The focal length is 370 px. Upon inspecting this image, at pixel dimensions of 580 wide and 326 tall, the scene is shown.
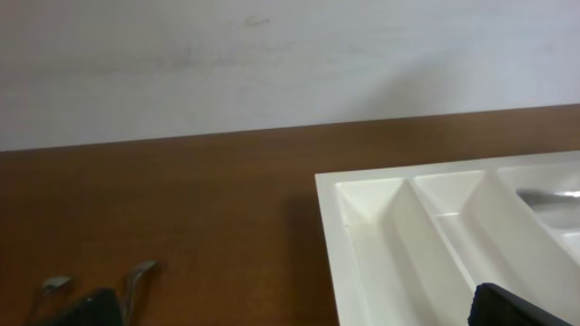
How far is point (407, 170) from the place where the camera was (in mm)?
377

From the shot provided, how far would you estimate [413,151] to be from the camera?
0.512m

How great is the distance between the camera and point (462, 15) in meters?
0.548

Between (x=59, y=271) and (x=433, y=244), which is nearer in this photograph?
(x=433, y=244)

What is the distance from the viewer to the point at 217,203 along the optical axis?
0.440 m

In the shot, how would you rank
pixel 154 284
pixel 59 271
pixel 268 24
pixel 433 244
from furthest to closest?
1. pixel 268 24
2. pixel 59 271
3. pixel 154 284
4. pixel 433 244

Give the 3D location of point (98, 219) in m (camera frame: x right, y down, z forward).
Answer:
(-0.223, 0.066, 0.433)

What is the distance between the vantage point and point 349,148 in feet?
1.761

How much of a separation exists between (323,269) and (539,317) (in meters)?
0.269

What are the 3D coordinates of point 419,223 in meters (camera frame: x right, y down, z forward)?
(0.119, 0.056, 0.334)

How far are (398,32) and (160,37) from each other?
14.07 inches

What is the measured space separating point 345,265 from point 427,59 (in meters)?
0.425

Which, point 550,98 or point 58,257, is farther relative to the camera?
point 550,98

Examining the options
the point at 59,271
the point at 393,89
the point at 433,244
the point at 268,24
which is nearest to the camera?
the point at 433,244

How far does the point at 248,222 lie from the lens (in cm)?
40.3

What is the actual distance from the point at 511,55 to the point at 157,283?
23.46 inches

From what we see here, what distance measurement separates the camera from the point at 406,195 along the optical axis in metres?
0.364

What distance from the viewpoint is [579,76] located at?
59.1 centimetres

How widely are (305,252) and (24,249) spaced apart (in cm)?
30.2

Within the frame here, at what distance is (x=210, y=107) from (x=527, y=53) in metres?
0.511

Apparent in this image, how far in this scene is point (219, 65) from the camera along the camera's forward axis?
1.901 feet

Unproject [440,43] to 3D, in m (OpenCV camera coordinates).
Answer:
(0.231, -0.183, 0.566)

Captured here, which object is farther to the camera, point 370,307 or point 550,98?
point 550,98
